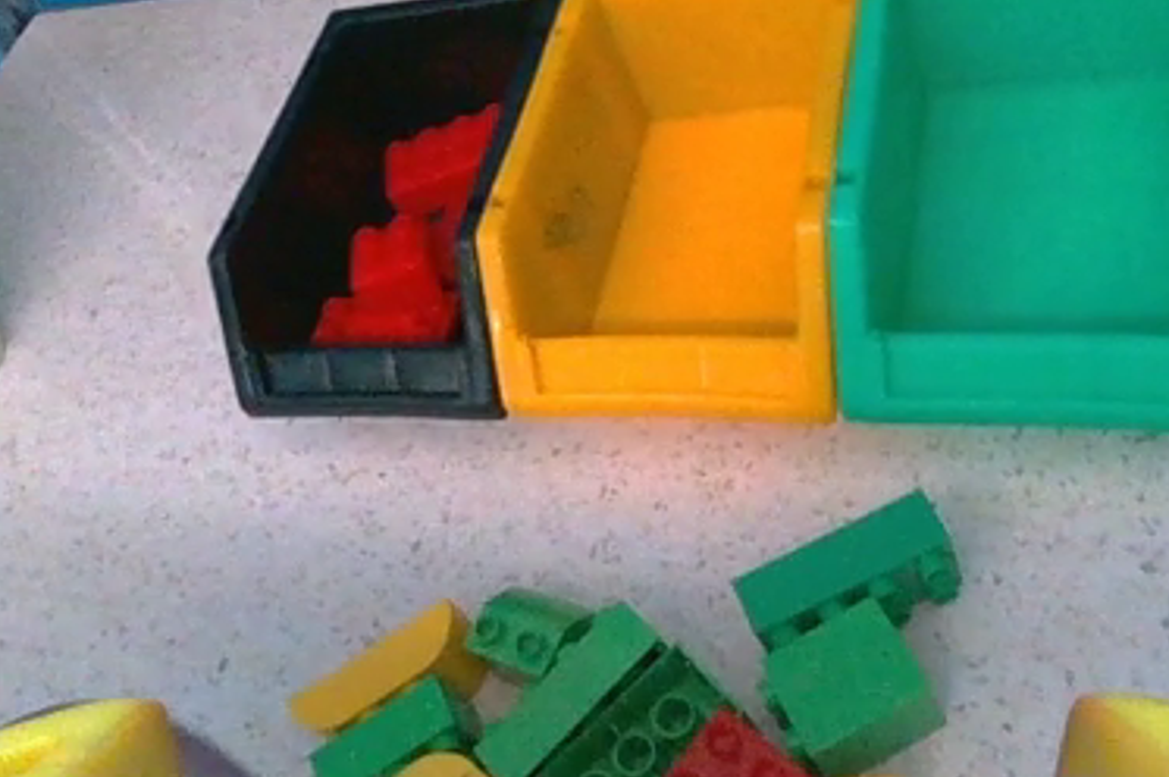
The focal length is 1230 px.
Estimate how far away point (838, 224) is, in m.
0.373
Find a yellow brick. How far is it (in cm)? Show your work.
Pixel: (427, 643)
Edges: (323, 733), (462, 643)
Span in pixels = √((462 − 323)² + (733 − 643)²) = 166 px
Physical span ≈ 5.2 cm
Distance = focal length × physical span ÷ span in pixels = 1230 × 5.2 ÷ 166 = 38.5 cm
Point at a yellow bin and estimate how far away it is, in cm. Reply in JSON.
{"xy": [650, 227], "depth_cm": 50.6}
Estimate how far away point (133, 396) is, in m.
0.567
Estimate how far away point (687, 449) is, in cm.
44.1
